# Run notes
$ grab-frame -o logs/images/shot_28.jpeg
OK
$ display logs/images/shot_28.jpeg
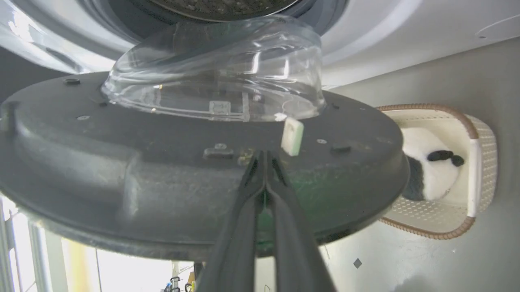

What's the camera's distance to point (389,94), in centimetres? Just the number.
51.2
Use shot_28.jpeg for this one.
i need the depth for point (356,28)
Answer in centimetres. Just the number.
28.9
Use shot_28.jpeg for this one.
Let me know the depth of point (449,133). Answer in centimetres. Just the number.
31.0
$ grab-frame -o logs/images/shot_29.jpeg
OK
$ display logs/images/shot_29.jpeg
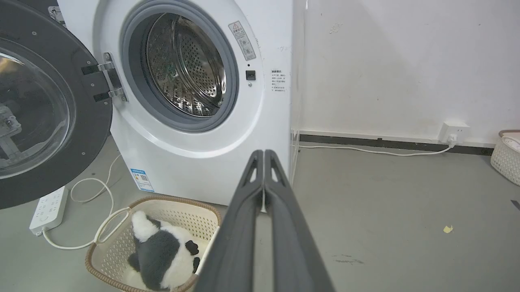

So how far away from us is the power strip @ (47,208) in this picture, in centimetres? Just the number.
75.5
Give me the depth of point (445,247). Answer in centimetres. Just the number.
57.9
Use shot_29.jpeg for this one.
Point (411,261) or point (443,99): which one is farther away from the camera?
point (443,99)
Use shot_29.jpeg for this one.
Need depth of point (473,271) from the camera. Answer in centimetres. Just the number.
51.4
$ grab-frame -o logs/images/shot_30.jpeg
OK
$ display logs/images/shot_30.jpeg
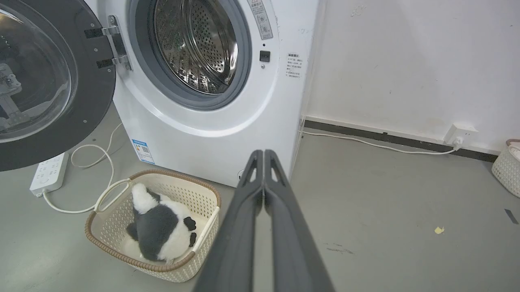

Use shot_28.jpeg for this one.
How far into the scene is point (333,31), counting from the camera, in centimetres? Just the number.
30.3
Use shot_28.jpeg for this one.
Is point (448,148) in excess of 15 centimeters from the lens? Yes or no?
yes
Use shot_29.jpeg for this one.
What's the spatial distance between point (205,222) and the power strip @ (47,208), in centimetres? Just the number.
70.9
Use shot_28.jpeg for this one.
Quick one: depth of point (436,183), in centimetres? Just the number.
34.1
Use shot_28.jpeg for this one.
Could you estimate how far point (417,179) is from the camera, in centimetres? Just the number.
36.1
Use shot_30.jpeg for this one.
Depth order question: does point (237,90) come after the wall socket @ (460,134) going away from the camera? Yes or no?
no
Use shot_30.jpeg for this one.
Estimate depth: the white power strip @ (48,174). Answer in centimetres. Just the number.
75.0
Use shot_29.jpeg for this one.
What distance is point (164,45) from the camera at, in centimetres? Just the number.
60.2
